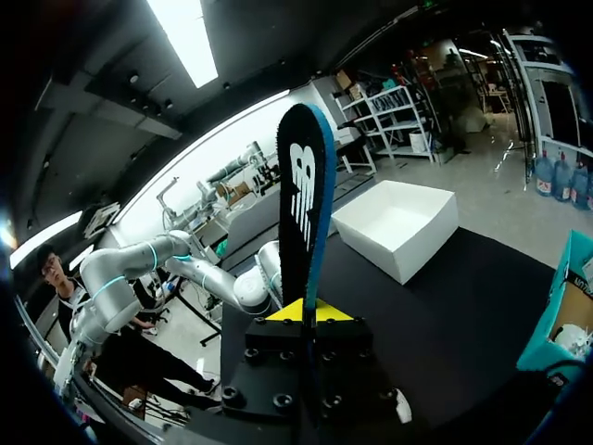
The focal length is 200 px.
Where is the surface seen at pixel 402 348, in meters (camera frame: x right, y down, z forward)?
(0.214, 0.279, 0.353)

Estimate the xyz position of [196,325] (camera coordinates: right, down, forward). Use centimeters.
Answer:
(-164.2, 141.4, 221.1)

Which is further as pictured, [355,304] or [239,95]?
[239,95]

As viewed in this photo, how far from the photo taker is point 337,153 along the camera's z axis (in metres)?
3.274

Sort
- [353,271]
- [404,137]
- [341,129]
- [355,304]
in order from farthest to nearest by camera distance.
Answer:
[404,137] → [341,129] → [353,271] → [355,304]

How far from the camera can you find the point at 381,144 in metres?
4.205

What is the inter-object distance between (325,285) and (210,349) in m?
1.970

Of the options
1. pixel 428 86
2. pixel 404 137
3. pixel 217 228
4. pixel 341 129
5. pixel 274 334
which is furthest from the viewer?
pixel 217 228

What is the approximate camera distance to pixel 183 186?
3899 mm

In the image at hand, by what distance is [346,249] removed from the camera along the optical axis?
78.3 cm

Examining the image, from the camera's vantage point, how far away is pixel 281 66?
3.592 m

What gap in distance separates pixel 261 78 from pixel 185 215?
409.7 centimetres

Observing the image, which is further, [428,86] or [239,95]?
[239,95]

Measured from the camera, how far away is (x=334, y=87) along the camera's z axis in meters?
4.068

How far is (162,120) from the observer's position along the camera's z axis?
240.2 centimetres

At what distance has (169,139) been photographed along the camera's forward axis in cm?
349.9

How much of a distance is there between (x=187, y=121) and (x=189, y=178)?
1.432 meters

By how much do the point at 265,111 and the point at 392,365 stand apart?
5.006 metres

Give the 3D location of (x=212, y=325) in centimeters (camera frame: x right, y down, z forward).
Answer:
(-103.4, 103.4, 168.6)

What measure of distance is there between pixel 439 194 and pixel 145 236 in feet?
18.968

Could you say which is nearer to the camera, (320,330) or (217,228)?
(320,330)

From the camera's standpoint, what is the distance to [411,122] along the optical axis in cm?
285.6

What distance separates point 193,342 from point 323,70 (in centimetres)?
619.4
